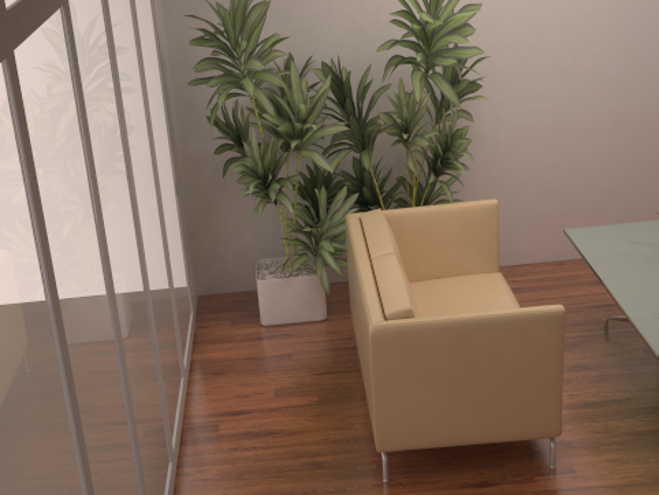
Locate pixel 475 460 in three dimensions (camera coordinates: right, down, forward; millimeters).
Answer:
(707, 1024, 5865)

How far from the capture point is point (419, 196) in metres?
7.89

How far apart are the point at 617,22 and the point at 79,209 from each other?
4891 millimetres

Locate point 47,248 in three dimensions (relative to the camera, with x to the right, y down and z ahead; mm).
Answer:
(-791, -3, 3378)

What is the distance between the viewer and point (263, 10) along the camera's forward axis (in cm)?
725

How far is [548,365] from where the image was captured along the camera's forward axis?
5564 millimetres

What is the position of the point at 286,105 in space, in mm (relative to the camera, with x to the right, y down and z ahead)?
(-258, -806, 7248)

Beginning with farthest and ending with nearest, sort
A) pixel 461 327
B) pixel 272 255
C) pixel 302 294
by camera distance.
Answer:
pixel 272 255
pixel 302 294
pixel 461 327

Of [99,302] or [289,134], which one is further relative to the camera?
[289,134]

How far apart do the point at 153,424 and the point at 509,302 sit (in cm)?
224

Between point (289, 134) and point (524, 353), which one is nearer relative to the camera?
point (524, 353)

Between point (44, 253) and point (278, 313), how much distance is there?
14.5ft

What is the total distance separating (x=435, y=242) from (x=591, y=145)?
5.42ft

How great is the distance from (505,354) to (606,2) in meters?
3.23

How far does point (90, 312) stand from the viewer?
4.01 meters

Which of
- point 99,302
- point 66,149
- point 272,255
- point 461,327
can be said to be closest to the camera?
point 66,149

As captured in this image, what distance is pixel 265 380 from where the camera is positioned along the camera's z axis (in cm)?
694

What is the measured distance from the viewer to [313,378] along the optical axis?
6.92 m

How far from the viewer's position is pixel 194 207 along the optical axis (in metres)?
8.20

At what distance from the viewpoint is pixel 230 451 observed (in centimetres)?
612

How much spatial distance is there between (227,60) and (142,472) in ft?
10.4

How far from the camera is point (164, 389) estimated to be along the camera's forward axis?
5851 millimetres

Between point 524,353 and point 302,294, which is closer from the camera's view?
point 524,353
